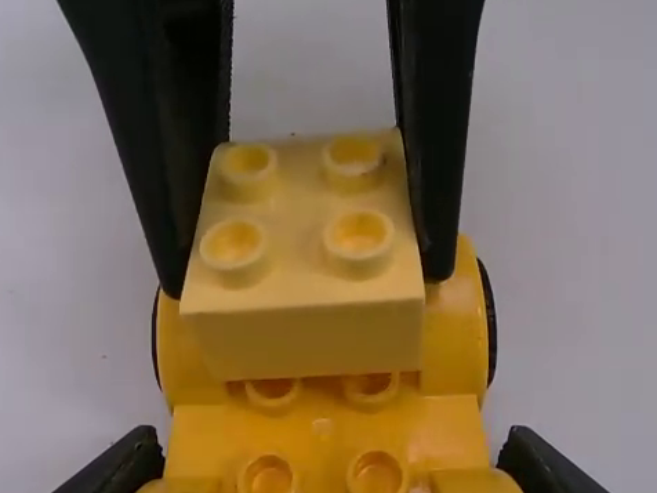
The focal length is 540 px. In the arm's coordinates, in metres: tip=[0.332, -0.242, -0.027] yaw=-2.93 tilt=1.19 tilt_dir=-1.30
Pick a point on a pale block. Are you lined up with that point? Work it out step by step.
Pale block: pixel (304, 330)
Going straight down, the gripper lands at: (326, 459)
Error right in the picture ≈ 0.001 m
Error up in the picture ≈ 0.007 m
Picture right, in the arm's axes = (cos(yaw), sin(yaw)) = (cos(-2.93), sin(-2.93)) = (-0.978, -0.210)
Picture up, in the arm's axes = (-sin(yaw), cos(yaw)) = (0.210, -0.978)
Move = error right × picture right + error up × picture up = 0.001 × (-0.978, -0.210) + 0.007 × (0.210, -0.978) = (0.000, -0.007) m
Target = tip + move = (0.332, -0.242) + (0.000, -0.007) = (0.332, -0.249) m
Length of the move = √(0.000² + (-0.007)²) = 0.007 m
Lined up (within 0.02 m)? 0.007 < 0.02, so yes
